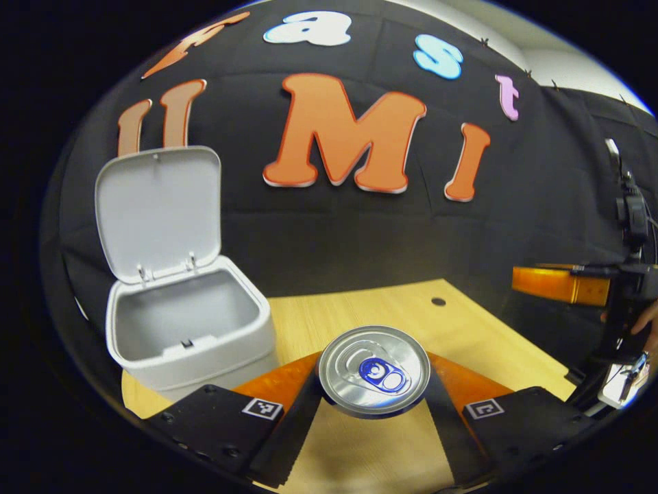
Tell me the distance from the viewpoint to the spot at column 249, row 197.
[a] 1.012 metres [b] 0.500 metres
[b] 0.500 metres
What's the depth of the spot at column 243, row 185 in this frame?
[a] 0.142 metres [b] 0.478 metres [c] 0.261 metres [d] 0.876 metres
[b] 0.478 metres
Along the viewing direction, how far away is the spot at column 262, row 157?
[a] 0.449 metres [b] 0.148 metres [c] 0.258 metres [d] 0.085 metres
[a] 0.449 metres
